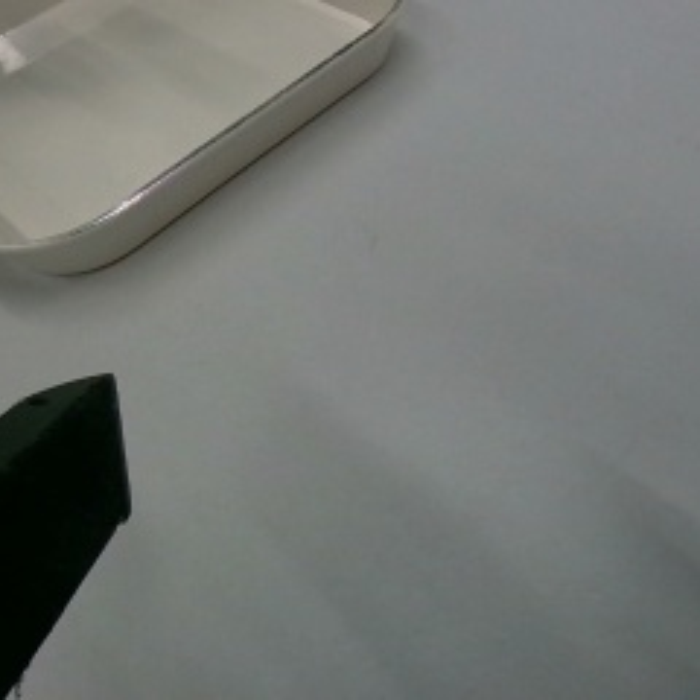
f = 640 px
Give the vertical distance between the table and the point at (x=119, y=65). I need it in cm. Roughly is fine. 0 cm
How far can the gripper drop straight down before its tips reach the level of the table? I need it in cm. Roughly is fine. 2 cm
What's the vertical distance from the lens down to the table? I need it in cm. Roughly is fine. 12 cm
